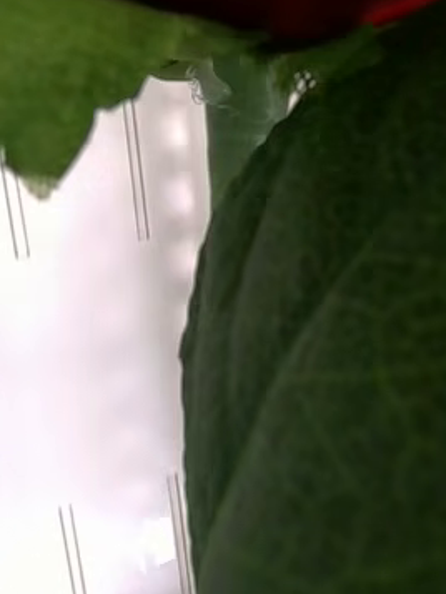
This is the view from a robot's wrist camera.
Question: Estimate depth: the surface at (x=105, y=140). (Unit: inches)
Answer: Roughly 9.9in.

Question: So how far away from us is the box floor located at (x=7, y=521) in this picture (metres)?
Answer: Around 0.262m.

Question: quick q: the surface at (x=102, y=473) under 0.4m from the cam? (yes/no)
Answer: Yes.

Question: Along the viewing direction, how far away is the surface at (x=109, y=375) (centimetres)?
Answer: It's 27.0cm away.

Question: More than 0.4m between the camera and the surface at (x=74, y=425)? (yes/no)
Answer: No.

